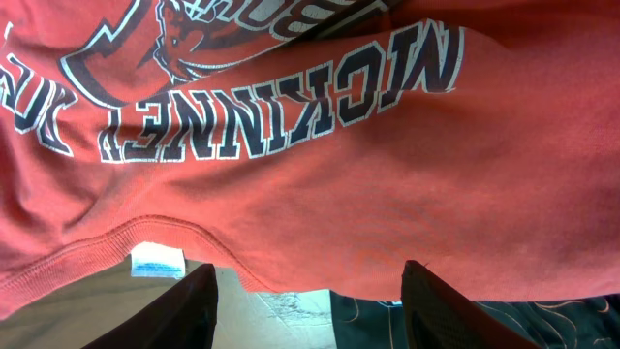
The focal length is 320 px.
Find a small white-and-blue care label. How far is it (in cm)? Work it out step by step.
Location: (158, 260)
Opposite edges: (131, 259), (184, 261)
Apparent size = √((184 − 131)² + (261 − 259)²) = 53 px
Actual size ≈ 3.4 cm
Distance from the camera = focal length × actual size / apparent size = 320 × 3.4 / 53 = 20.5 cm
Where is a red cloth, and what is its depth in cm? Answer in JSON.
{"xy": [461, 182], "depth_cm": 16.3}
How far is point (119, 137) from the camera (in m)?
0.169
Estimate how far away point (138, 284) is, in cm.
19.8
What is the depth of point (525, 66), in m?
0.147
